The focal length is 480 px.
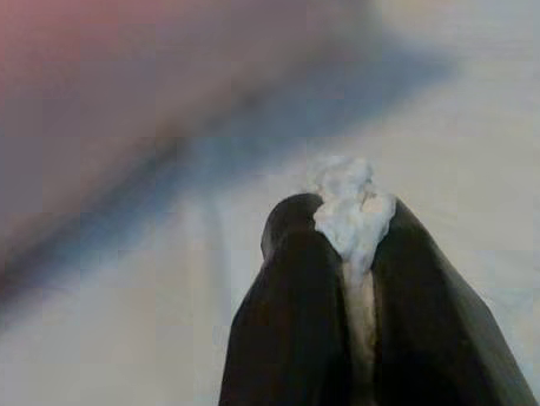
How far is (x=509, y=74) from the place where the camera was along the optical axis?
0.22 m

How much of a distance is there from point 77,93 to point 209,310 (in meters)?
0.09

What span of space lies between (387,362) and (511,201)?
0.15 m

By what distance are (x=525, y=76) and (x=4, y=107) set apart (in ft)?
0.70

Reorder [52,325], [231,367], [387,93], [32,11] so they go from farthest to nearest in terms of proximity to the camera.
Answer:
[387,93] > [52,325] > [32,11] > [231,367]

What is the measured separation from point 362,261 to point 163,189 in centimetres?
16.2

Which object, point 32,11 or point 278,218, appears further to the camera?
point 32,11

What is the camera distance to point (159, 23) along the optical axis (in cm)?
14.3

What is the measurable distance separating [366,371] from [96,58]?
0.387ft

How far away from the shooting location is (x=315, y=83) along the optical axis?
0.24 m

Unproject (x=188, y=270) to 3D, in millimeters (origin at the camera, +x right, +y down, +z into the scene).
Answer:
(-32, 27, 195)

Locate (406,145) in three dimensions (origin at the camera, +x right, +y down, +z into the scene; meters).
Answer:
(0.061, -0.026, 0.212)

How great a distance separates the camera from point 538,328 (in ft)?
0.53

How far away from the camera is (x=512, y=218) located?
0.18 m

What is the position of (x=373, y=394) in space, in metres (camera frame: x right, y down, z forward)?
(0.015, 0.027, 0.068)

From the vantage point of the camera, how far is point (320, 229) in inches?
2.88

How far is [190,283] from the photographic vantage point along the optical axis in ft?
0.63

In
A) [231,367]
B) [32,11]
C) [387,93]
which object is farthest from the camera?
[387,93]

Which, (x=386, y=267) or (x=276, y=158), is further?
(x=276, y=158)

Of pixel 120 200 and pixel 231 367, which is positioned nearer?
pixel 231 367

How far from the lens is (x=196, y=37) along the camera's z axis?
15.2cm

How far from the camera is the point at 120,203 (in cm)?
21.9
